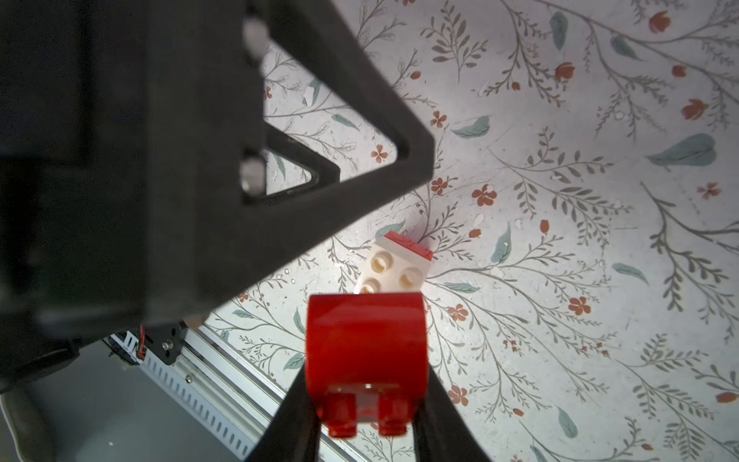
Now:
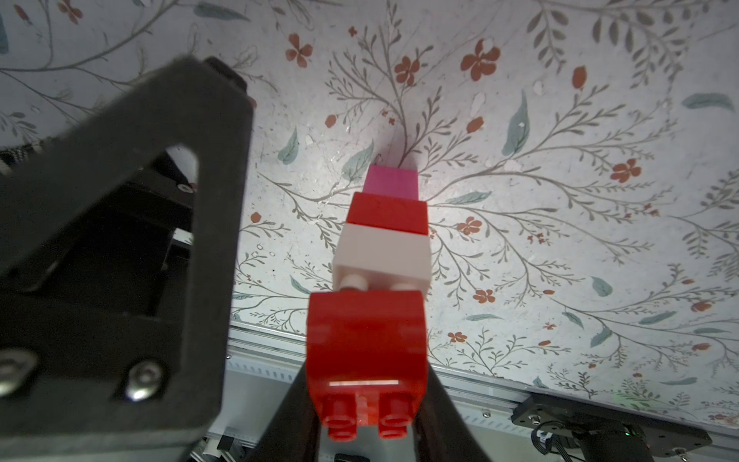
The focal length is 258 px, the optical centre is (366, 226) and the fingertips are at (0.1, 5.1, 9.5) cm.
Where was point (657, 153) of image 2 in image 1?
[600, 299]
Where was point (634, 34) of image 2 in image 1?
[577, 212]
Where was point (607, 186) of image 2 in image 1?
[566, 314]
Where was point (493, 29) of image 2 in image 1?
[494, 181]
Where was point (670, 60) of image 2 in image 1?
[600, 235]
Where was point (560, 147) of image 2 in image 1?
[531, 270]
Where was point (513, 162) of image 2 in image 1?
[498, 269]
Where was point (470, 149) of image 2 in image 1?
[469, 249]
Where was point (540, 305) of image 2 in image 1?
[510, 428]
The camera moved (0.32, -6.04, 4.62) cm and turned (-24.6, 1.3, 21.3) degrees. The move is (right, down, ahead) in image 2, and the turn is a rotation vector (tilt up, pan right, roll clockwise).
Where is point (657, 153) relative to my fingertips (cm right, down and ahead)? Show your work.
In image 1: (600, 299)
Lens distortion: small
Without the rotation = (600, 299) rotated by (24.6, -1.3, -21.3) degrees = (589, 97)
Shift in x = 589 − 657 = -68 px
Pixels from centre = 589 − 366 = 223 px
Depth = (focal length × move right − pixels from centre × move ahead) ÷ shift = (258 × 0.32 − 223 × 4.62) ÷ (-68) = (82.56 − 1030.26) ÷ (-68) = -947.7 ÷ (-68) = 13.9 cm
Right of the camera ≈ 15.7 cm
Down from the camera ≈ -3.6 cm
Offset = (right, down, depth) − fingertips = (15.7, -3.6, 13.9) − (0.1, 5.1, 9.5) = (15.6, -8.7, 4.4) cm
Between the fingers? no
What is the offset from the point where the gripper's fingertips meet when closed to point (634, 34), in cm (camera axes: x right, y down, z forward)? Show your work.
In image 1: (577, 212)
Lens distortion: small
Without the rotation = (577, 212) rotated by (24.6, -1.3, -21.3) degrees = (564, -1)
Shift in x = 564 − 634 = -70 px
Pixels from centre = 564 − 366 = 198 px
Depth = (focal length × move right − pixels from centre × move ahead) ÷ shift = (258 × 0.32 − 198 × 4.62) ÷ (-70) = (82.56 − 914.76) ÷ (-70) = -832.2 ÷ (-70) = 11.9 cm
Right of the camera ≈ 12.4 cm
Down from the camera ≈ -8.3 cm
Offset = (right, down, depth) − fingertips = (12.4, -8.3, 11.9) − (0.1, 5.1, 9.5) = (12.3, -13.4, 2.4) cm
Between the fingers? no
